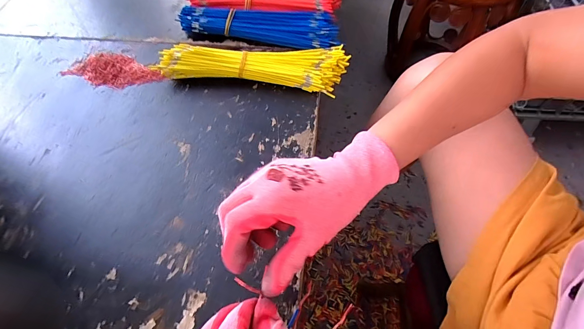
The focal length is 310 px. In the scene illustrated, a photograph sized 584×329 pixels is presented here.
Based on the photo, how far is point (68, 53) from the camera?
48.7cm

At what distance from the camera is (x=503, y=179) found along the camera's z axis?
1.254ft

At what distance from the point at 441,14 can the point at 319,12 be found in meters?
0.56

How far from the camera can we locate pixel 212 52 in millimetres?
432

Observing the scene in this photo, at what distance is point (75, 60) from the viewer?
0.48 meters

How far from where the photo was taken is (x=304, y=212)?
0.23 metres

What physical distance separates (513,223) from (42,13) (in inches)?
31.52

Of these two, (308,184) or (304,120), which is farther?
(304,120)

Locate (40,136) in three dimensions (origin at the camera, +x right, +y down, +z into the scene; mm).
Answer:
(-338, -38, 413)

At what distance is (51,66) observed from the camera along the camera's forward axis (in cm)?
47.4

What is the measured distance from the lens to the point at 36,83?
45.9cm

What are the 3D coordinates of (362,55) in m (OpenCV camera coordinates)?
(0.283, -0.437, 1.236)

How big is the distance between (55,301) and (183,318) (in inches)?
5.19

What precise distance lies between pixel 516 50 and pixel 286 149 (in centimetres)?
24.6

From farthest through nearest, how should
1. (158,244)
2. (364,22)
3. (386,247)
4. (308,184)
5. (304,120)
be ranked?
(364,22) > (386,247) > (304,120) > (158,244) > (308,184)

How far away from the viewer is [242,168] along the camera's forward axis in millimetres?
370

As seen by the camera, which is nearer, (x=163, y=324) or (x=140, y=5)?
(x=163, y=324)

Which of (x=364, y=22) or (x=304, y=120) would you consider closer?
(x=304, y=120)

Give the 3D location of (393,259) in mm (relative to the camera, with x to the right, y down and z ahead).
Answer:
(281, 261, 845)

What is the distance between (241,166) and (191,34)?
26.0cm

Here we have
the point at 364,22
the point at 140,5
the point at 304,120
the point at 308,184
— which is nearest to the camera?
the point at 308,184

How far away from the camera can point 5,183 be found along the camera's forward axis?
382 millimetres

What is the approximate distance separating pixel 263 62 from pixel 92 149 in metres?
0.25
